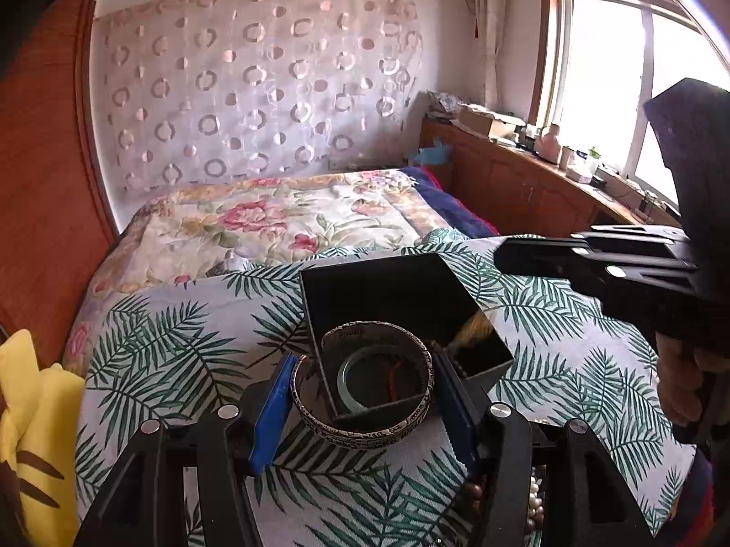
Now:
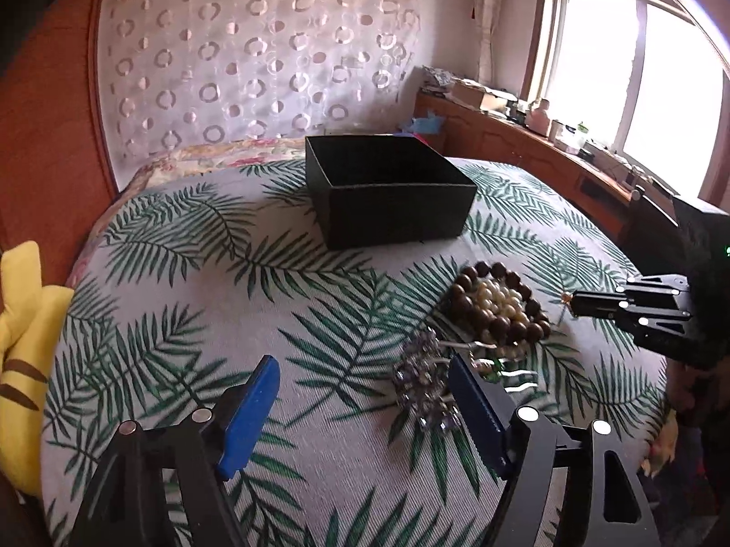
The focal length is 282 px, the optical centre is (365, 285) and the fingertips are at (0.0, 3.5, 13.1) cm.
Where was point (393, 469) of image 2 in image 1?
out of view
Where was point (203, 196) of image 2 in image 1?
[188, 329]
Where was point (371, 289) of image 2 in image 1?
[385, 493]
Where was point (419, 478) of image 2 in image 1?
out of view
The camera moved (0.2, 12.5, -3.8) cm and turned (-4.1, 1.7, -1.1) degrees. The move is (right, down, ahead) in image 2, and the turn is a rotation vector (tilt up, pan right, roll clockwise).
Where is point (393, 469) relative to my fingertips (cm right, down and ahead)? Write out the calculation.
Match in image 1: out of view, so can't triangulate
Estimated depth ≈ 11.5 cm
Right of the camera ≈ 1.4 cm
Down from the camera ≈ 8.9 cm
Offset = (right, down, depth) - fingertips = (1.4, 8.9, 11.5) - (0.0, 3.5, 13.1) = (1.4, 5.4, -1.6) cm
If I closed now, would that point be between the fingertips? no
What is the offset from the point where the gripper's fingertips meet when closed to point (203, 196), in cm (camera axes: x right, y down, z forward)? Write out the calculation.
Match in image 1: (188, 329)
Lens distortion: too large to triangulate
Estimated depth ≈ 27.1 cm
Right of the camera ≈ -18.4 cm
Down from the camera ≈ -10.2 cm
Offset = (right, down, depth) - fingertips = (-18.4, -10.2, 27.1) - (0.0, 3.5, 13.1) = (-18.4, -13.7, 14.0) cm
If I closed now, would that point be between the fingertips? no
